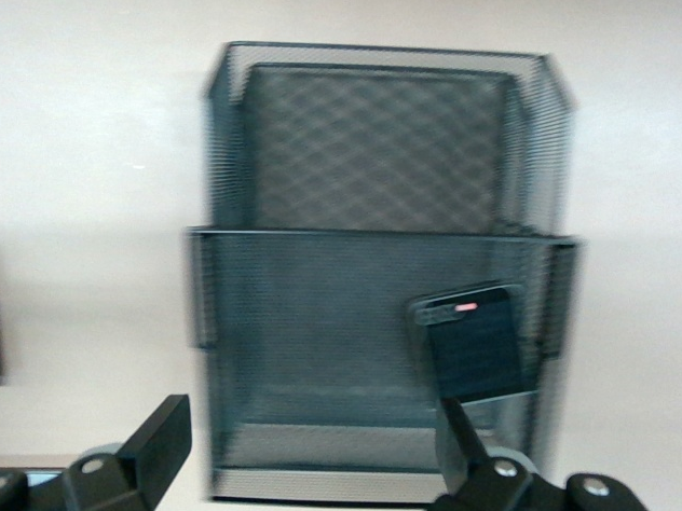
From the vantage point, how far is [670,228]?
1.337 ft

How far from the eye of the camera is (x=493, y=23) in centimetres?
37.5

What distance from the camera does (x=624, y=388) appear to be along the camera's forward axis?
439mm

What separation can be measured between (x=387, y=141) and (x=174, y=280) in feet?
0.830

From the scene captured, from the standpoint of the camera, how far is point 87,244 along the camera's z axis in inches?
16.43

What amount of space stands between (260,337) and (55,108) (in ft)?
0.963

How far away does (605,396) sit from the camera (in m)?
0.441

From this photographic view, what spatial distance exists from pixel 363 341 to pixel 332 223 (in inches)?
4.86

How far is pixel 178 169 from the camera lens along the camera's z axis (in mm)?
403

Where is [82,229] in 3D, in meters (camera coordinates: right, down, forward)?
(-0.257, -0.026, 0.414)

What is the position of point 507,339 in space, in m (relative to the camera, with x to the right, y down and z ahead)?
(0.116, 0.058, 0.289)

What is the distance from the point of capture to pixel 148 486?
11.7cm

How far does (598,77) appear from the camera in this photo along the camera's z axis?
38.3 centimetres

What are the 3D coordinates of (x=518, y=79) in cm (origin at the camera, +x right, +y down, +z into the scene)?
(16.1, -16.0, 37.4)

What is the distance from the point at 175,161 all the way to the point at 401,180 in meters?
0.218

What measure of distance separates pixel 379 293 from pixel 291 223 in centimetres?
11.1

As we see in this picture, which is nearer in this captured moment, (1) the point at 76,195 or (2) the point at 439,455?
(2) the point at 439,455

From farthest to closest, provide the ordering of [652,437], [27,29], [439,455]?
[652,437] → [27,29] → [439,455]

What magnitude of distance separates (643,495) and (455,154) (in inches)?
17.17

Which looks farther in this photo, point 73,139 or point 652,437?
point 652,437

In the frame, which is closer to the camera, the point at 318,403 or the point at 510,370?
the point at 510,370

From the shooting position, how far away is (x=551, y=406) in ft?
0.972

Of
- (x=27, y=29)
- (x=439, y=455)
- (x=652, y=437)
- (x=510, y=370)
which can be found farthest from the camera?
(x=652, y=437)
